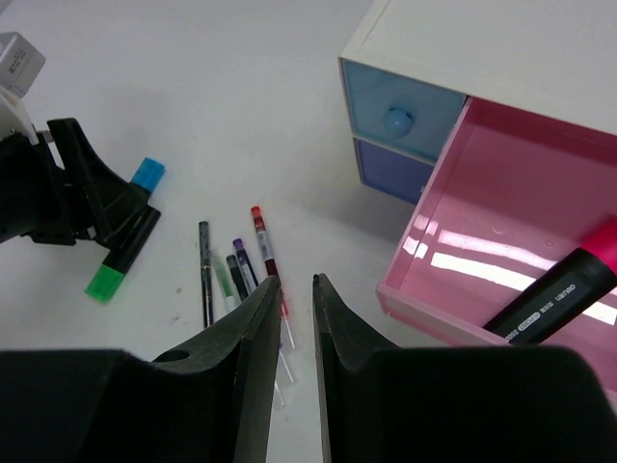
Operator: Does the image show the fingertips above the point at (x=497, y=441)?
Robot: yes
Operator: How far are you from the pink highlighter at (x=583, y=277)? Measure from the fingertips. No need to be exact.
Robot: around 165 millimeters
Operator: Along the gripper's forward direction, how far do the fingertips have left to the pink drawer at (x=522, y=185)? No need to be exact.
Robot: around 100 millimeters
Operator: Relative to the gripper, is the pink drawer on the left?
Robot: no
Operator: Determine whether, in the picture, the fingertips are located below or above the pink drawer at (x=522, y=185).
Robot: below
